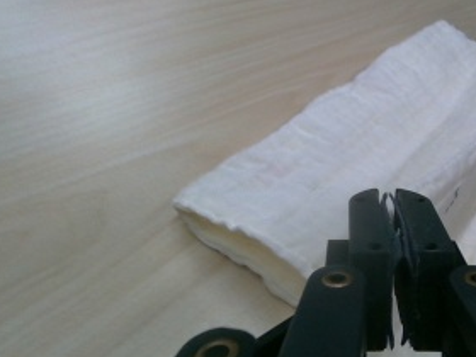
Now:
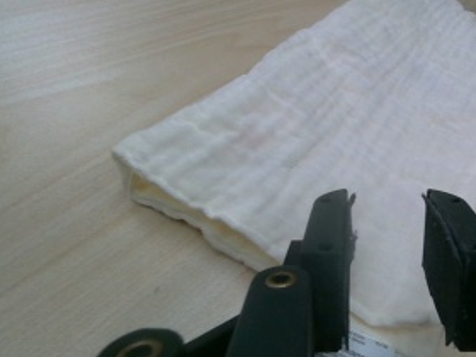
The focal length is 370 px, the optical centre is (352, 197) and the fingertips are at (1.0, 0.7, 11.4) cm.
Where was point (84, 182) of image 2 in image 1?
[164, 237]
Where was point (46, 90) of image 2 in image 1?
[136, 154]
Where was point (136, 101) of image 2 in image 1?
[209, 161]
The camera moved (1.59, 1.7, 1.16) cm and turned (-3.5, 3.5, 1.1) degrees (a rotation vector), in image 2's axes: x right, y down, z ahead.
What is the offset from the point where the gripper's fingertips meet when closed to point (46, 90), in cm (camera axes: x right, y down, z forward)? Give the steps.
Match in image 1: (136, 154)
Lens distortion: small
With the camera's turn undone = (136, 154) rotated by (3.5, -3.5, -1.1) degrees = (101, 133)
Disparity in x = 101 - 46 = 55 px
Pixels from centre = 101 - 352 = -251 px
Depth = (focal length * move right - pixels from centre * move ahead) / disparity = (370 * 1.59 - (-251) * 1.16) / 55 = (588.3 - (-291.16)) / 55 = 879.46 / 55 = 16.0 cm
Right of the camera ~ -13.4 cm
Down from the camera ~ -4.7 cm
From the fingertips = (right, down, depth) - fingertips = (-13.4, -4.7, 16.0) - (1.0, 0.7, 11.4) = (-14.4, -5.4, 4.6) cm
Between the fingers? no
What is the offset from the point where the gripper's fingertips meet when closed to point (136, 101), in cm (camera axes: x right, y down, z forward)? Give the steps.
Match in image 1: (209, 161)
Lens distortion: small
With the camera's turn undone = (209, 161) rotated by (3.5, -3.5, -1.1) degrees = (180, 140)
Disparity in x = 180 - 136 = 44 px
Pixels from centre = 180 - 352 = -172 px
Depth = (focal length * move right - pixels from centre * move ahead) / disparity = (370 * 1.59 - (-172) * 1.16) / 44 = (588.3 - (-199.52)) / 44 = 787.82 / 44 = 17.9 cm
Right of the camera = (x - centre x) * depth / focal length = (136 - 352) * 17.9 / 370 = -10.4 cm
Down from the camera = (y - centre y) * depth / focal length = (101 - 197) * 17.9 / 370 = -4.6 cm
From the fingertips = (right, down, depth) - fingertips = (-10.4, -4.6, 17.9) - (1.0, 0.7, 11.4) = (-11.4, -5.3, 6.5) cm
Between the fingers? no
